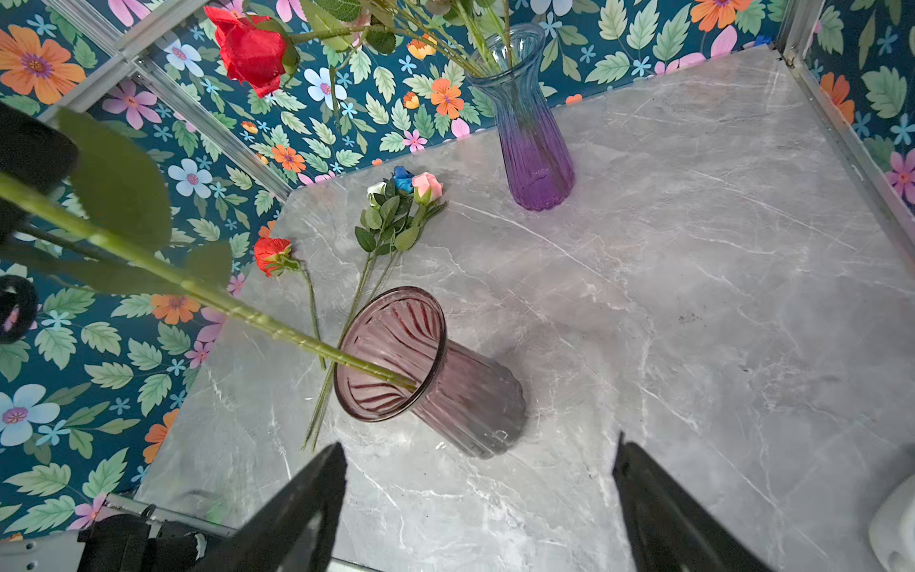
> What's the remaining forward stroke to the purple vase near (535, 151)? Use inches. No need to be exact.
approx. 16 in
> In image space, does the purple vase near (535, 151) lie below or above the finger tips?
above
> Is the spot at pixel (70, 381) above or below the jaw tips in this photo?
above
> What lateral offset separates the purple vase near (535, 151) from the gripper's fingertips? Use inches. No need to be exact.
3 in right
